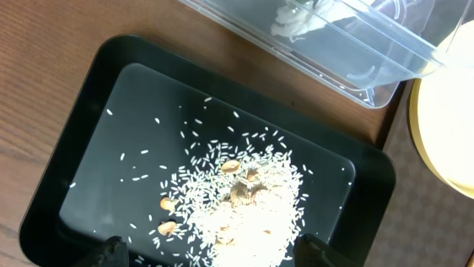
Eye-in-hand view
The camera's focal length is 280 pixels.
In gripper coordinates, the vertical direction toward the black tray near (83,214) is down.
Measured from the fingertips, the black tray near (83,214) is 18 cm away.
